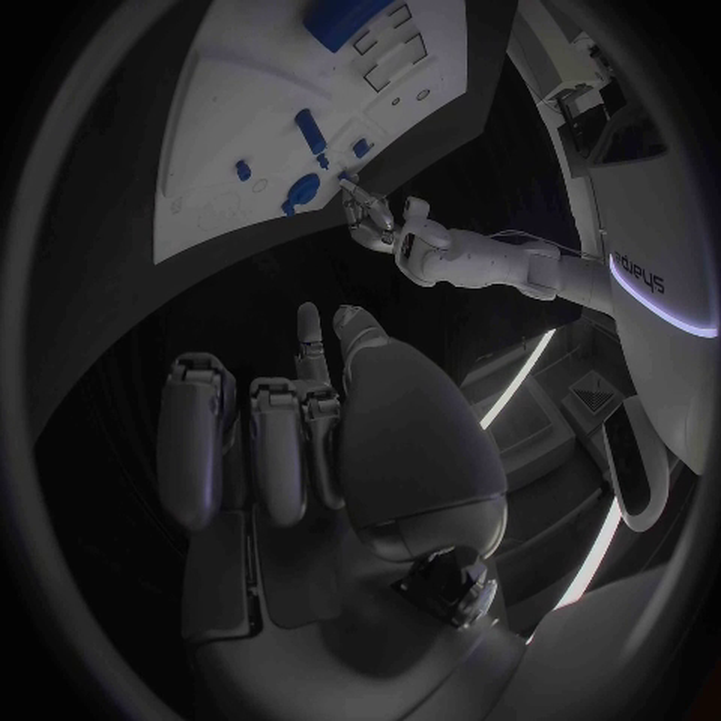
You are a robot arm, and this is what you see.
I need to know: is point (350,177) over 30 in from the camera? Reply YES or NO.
NO
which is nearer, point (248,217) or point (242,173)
point (242,173)
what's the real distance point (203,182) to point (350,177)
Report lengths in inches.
10.8
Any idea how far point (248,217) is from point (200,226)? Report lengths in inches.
3.4
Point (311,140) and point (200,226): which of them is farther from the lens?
point (200,226)
